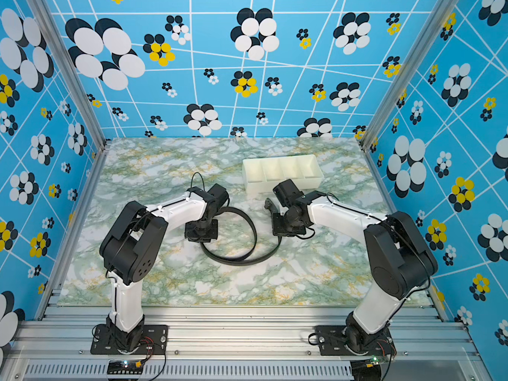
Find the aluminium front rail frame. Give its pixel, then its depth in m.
(234, 331), 0.796 m
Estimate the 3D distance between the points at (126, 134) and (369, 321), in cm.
108.9
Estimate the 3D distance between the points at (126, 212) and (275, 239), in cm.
57.7
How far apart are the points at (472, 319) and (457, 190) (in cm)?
35.0
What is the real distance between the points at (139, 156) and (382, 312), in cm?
97.3
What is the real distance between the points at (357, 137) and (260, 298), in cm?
84.4
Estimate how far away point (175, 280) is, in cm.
85.8
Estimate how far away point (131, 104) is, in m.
1.122
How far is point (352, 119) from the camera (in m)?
1.174
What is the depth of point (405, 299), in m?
0.529
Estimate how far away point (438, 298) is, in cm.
86.2
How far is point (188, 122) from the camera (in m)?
1.196
